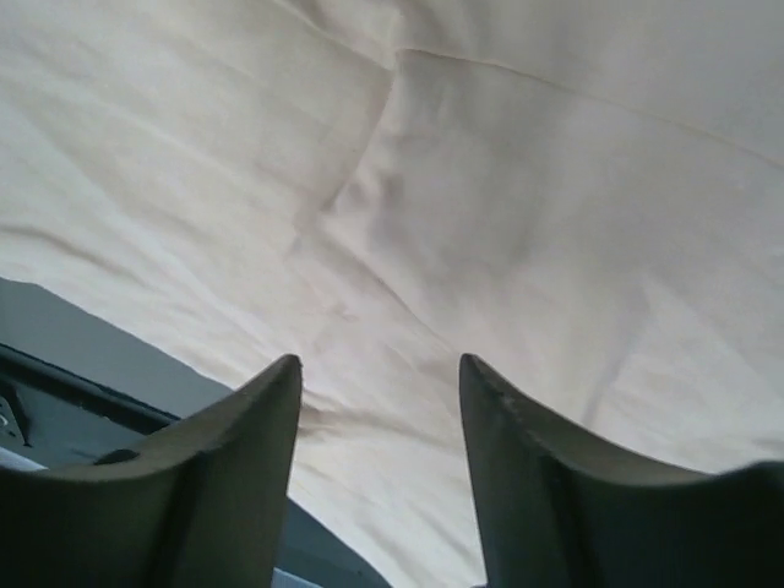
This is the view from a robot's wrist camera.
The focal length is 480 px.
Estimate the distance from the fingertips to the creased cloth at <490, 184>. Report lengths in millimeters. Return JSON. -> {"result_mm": 74}
